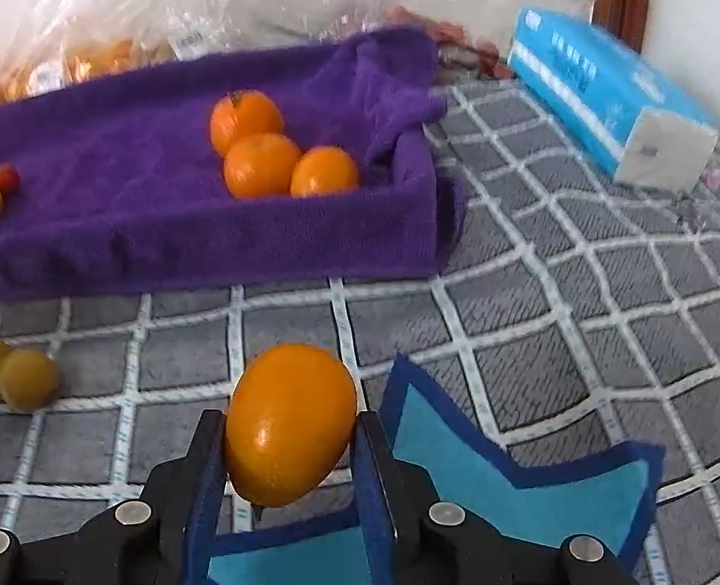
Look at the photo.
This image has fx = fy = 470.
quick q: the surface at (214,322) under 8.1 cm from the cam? no
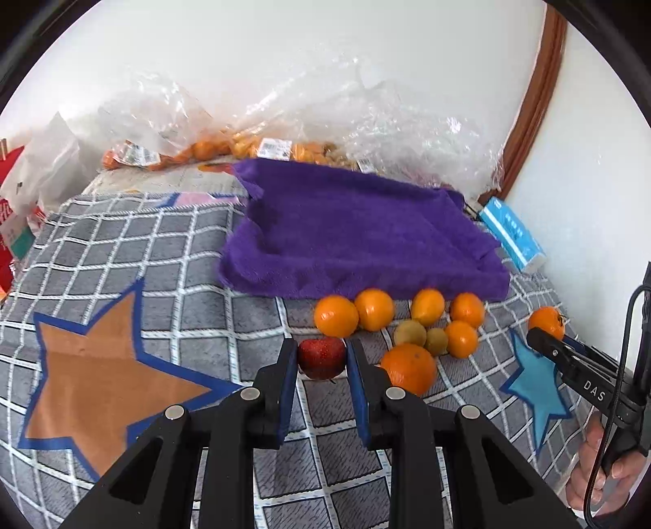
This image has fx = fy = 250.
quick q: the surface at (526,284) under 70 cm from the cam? yes
